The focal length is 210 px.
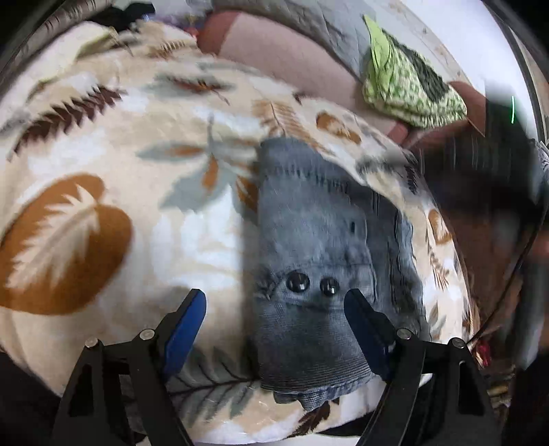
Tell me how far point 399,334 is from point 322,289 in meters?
0.066

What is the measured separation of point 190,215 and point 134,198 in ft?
0.165

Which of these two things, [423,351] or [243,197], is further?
[243,197]

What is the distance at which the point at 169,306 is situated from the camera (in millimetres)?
119

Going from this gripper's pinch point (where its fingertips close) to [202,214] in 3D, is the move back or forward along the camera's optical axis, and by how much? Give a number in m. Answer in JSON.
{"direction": "forward", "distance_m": 0.033}

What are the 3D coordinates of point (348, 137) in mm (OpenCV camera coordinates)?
(167, -218, 411)

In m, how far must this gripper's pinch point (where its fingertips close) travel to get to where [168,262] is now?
0.074

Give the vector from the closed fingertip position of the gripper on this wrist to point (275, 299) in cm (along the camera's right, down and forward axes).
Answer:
(0.1, 0.4, -0.6)

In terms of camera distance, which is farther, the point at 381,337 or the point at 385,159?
the point at 385,159

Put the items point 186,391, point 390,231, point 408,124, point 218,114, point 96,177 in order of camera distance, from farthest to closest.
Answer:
point 408,124
point 218,114
point 390,231
point 96,177
point 186,391

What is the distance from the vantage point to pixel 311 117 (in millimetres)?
376

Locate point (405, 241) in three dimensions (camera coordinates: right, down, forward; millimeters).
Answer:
(154, 7, 211)

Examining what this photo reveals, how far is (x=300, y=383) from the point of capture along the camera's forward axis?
97 mm

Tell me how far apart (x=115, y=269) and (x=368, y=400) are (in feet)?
0.833

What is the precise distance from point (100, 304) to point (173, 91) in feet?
0.950

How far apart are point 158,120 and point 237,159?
4.31 inches

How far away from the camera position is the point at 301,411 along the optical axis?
0.125m

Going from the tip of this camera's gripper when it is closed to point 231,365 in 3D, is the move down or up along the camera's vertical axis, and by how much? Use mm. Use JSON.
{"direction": "down", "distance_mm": 52}

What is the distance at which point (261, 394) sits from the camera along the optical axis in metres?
0.119

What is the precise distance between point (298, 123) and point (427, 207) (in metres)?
0.414

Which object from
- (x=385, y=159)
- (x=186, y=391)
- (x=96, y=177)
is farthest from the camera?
(x=385, y=159)

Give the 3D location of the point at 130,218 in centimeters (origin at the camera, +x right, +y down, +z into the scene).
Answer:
(-10.7, -1.3, 13.1)

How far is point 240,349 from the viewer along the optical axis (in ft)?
0.420

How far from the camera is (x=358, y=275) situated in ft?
0.478

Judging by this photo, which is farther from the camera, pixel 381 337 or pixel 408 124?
pixel 408 124

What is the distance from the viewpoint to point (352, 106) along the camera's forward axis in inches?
21.46

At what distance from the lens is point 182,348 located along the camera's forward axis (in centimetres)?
7.5
